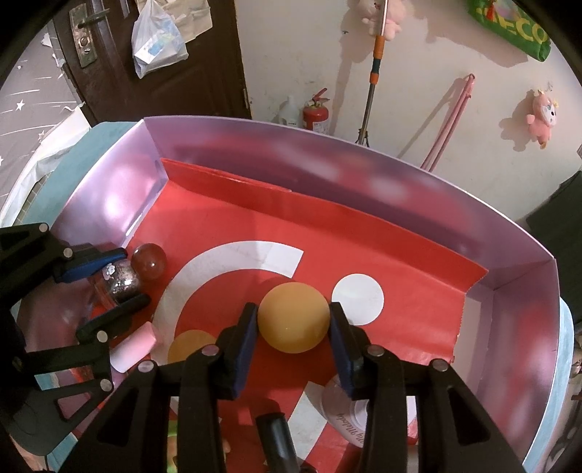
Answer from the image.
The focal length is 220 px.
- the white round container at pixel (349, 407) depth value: 0.083 m.
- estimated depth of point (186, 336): 0.107 m.
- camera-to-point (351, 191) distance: 0.117 m.
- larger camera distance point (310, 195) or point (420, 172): Point (310, 195).
